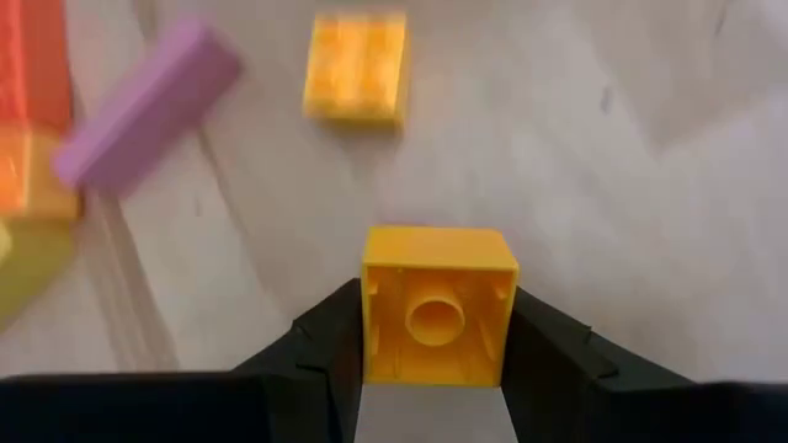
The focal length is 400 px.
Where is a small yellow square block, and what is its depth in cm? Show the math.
Position in the image: (357, 69)
Endpoints: (308, 62), (406, 70)
Size in the image = √((406 − 308)² + (70 − 62)²) = 98 px
Actual size ≈ 3.3 cm
Distance from the camera = focal length × actual size / size in the image = 400 × 3.3 / 98 = 13.5 cm
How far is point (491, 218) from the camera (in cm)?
13.5
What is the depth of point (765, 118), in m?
0.121
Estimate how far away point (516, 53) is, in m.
0.138
